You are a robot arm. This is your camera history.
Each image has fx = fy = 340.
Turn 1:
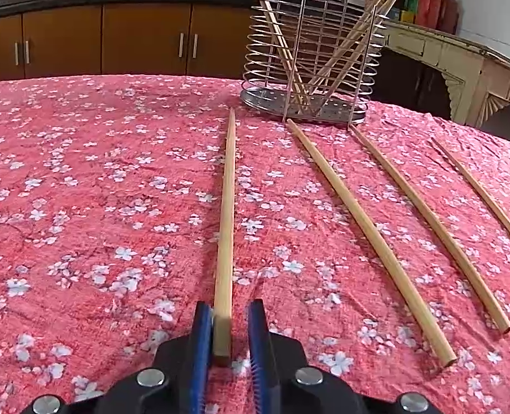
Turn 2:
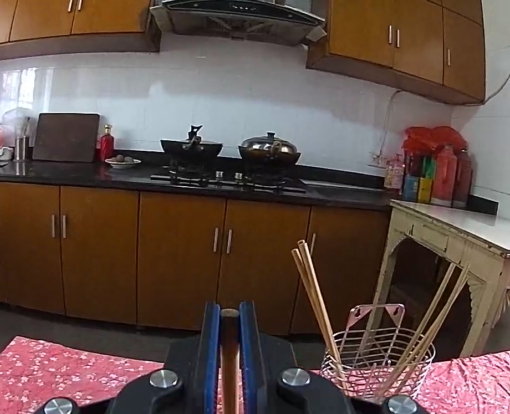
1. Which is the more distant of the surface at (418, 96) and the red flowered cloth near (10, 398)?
The surface at (418, 96).
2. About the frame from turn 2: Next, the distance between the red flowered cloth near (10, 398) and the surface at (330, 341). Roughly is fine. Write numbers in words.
Forty-one centimetres.
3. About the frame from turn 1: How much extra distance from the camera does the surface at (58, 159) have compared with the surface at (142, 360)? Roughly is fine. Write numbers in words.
Eleven centimetres.
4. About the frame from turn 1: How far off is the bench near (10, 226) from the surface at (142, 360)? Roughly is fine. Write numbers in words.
Eleven centimetres.
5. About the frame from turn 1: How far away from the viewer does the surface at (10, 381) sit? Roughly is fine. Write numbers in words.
Eight centimetres.
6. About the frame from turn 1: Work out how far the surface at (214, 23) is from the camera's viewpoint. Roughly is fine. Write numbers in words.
One hundred twenty-six centimetres.
